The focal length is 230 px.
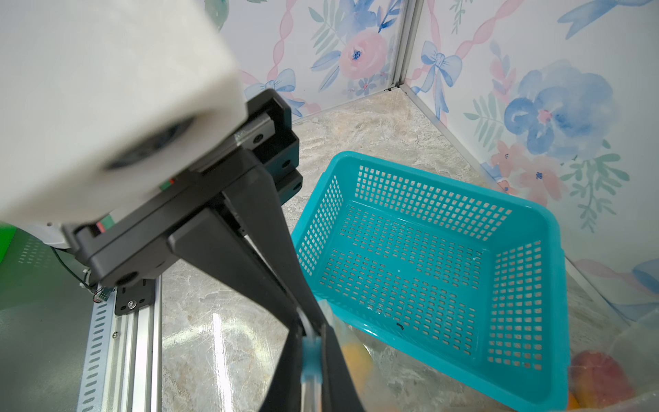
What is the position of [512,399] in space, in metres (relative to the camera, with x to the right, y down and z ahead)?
(0.213, 0.193, 0.248)

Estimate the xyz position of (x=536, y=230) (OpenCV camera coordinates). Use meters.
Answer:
(0.334, 0.034, 0.346)

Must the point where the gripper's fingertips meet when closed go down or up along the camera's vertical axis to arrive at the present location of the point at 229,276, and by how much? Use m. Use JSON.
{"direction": "up", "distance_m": 0.025}

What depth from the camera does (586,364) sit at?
0.930ft

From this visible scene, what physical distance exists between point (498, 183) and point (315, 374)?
1.973ft

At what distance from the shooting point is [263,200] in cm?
9.5

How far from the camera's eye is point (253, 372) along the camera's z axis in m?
0.373

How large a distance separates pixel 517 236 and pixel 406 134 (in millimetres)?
319

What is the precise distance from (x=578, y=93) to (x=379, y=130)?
13.51 inches

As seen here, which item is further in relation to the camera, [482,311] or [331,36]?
[331,36]

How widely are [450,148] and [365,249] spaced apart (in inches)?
12.76

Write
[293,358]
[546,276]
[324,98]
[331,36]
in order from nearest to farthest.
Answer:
[293,358], [546,276], [331,36], [324,98]

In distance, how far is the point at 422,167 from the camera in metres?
0.535

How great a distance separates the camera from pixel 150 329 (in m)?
0.418

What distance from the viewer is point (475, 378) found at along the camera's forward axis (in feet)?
0.848

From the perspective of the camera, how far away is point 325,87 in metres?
0.680

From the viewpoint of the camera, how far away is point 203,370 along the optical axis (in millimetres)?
381

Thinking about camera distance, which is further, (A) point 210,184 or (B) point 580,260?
(B) point 580,260

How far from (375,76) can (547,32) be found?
40.6cm

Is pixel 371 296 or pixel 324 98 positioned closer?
pixel 371 296

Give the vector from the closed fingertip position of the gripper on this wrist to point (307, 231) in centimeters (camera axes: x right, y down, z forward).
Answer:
(-1.4, -1.2, 28.4)

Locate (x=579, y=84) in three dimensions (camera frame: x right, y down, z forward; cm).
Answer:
(39.3, -16.8, 34.2)

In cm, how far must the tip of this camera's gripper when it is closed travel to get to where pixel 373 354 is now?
33.6

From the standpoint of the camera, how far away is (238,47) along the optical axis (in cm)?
53.4

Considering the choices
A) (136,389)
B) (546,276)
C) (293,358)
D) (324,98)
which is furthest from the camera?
(324,98)

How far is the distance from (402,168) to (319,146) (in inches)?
9.88

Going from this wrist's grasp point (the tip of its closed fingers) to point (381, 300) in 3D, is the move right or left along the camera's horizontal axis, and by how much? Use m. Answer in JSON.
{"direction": "right", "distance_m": 0.115}
